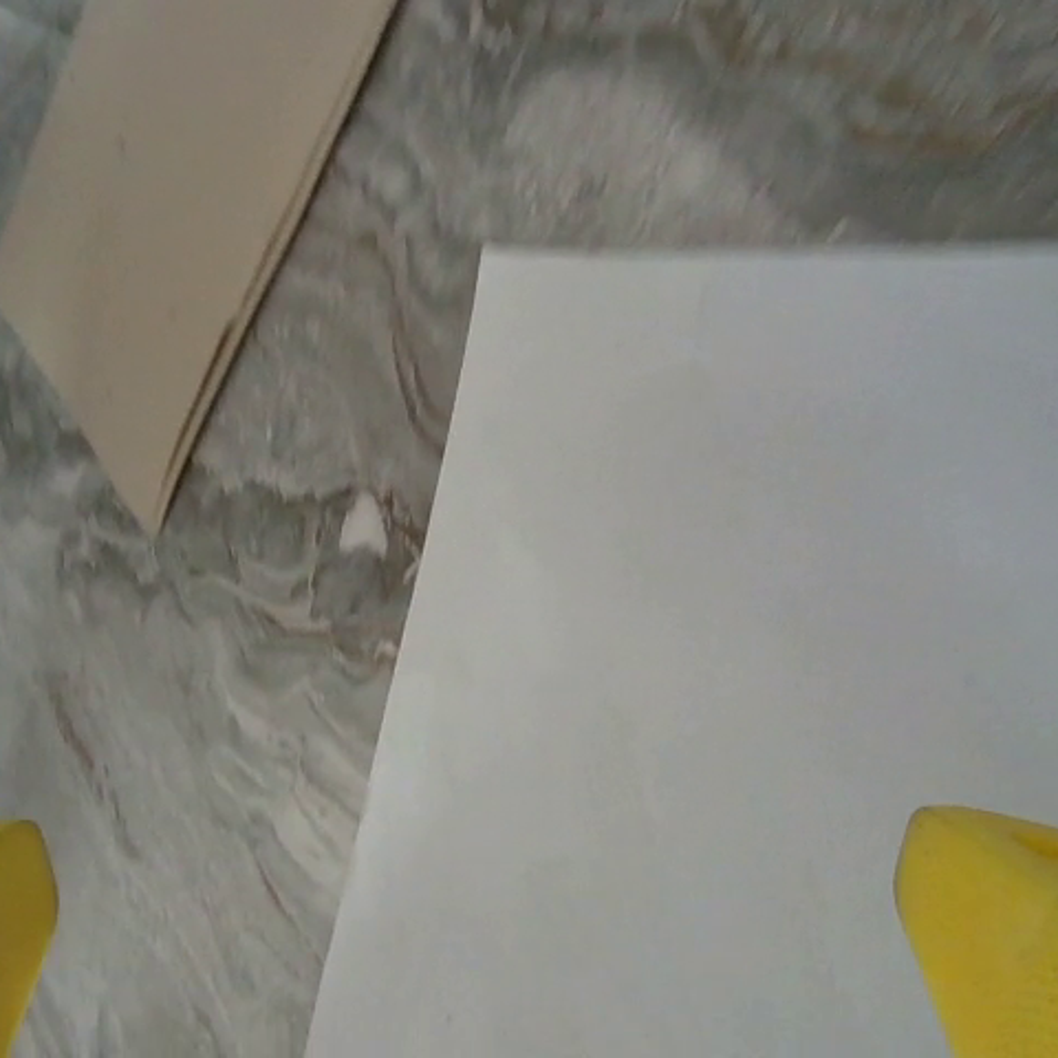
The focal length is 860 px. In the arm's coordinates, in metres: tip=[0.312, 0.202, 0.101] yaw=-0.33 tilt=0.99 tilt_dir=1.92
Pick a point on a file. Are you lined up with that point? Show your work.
File: pixel (796, 662)
Where the gripper would land if lowered vertically: (807, 812)
Gap right in the picture ≈ 0.003 m
Gap up in the picture ≈ 0.026 m
Picture right, in the arm's axes = (cos(yaw), sin(yaw)) = (cos(-0.33), sin(-0.33)) = (0.946, -0.324)
Picture up, in the arm's axes = (-sin(yaw), cos(yaw)) = (0.324, 0.946)
Move = gap right · picture right + gap up · picture up = 0.003 · (0.946, -0.324) + 0.026 · (0.324, 0.946) = (0.011, 0.024) m
Target = tip + move = (0.312, 0.202) + (0.011, 0.024) = (0.323, 0.226) m
Distance to move = √(0.011² + 0.024²) = 0.026 m
Lined up (within 0.02 m)? 0.026 ≥ 0.02, so no
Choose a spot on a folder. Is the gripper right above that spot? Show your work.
Folder: pixel (179, 199)
Where the gripper would land if lowered vertically: (807, 812)
Gap right in the picture ≈ -0.235 m
Gap up in the picture ≈ 0.244 m
Picture right, in the arm's axes = (cos(yaw), sin(yaw)) = (cos(-0.33), sin(-0.33)) = (0.946, -0.324)
Picture up, in the arm's axes = (-sin(yaw), cos(yaw)) = (0.324, 0.946)
Move = gap right · picture right + gap up · picture up = -0.235 · (0.946, -0.324) + 0.244 · (0.324, 0.946) = (-0.143, 0.307) m
Target = tip + move = (0.312, 0.202) + (-0.143, 0.307) = (0.169, 0.509) m
Distance to move = √((-0.143)² + 0.307²) = 0.339 m
Lined up (within 0.02 m)? 0.339 ≥ 0.02, so no
